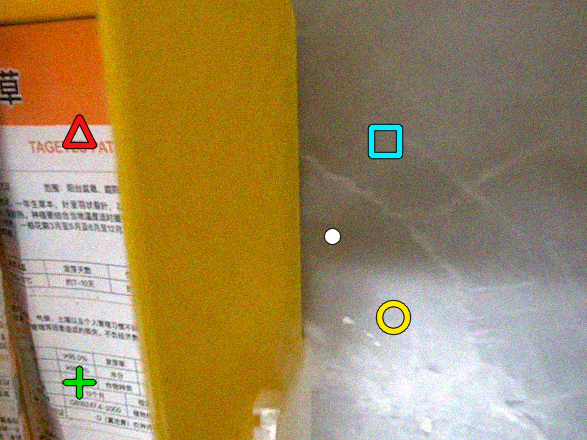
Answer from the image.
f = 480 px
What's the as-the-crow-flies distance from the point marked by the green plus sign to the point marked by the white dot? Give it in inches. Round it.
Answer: 3 in.
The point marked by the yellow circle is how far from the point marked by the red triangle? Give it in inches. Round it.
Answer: 4 in.
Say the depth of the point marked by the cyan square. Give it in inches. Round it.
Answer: 5 in.
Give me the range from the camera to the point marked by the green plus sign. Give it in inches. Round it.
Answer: 5 in.
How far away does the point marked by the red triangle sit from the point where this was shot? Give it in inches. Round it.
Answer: 5 in.
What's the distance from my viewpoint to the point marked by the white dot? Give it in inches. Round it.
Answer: 5 in.
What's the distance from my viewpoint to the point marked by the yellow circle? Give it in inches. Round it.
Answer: 5 in.
